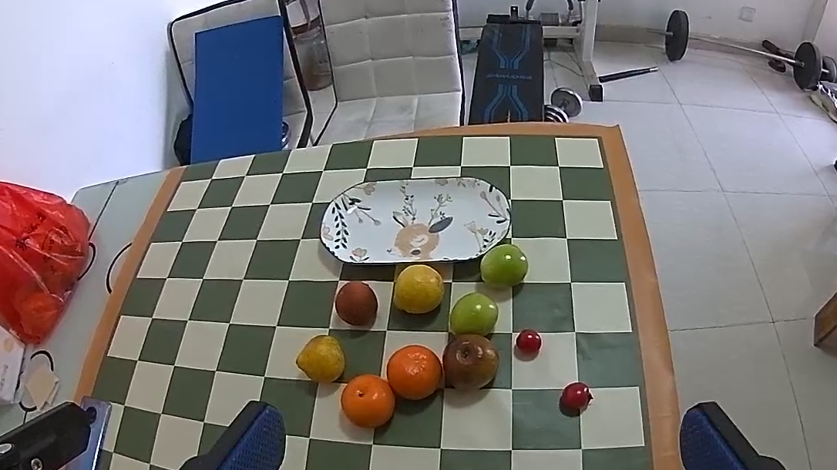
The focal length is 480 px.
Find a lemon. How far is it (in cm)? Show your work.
Pixel: (418, 286)
Edges: (394, 289), (444, 289)
Size in the image = 444 - 394 = 50 px
Actual size ≈ 6.2 cm
Distance from the camera = focal length × actual size / size in the image = 480 × 6.2 / 50 = 59.5 cm
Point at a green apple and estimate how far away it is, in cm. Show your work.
Pixel: (475, 314)
Edges: (450, 313), (498, 313)
Size in the image = 498 - 450 = 48 px
Actual size ≈ 5.7 cm
Distance from the camera = focal length × actual size / size in the image = 480 × 5.7 / 48 = 57.0 cm
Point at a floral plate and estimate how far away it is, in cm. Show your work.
Pixel: (418, 216)
Edges: (322, 223), (510, 216)
Size in the image = √((510 - 322)² + (223 - 216)²) = 188 px
Actual size ≈ 27.8 cm
Distance from the camera = focal length × actual size / size in the image = 480 × 27.8 / 188 = 71.0 cm
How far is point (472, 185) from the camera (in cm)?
70.9
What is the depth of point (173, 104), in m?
1.21
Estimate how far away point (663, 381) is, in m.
0.54
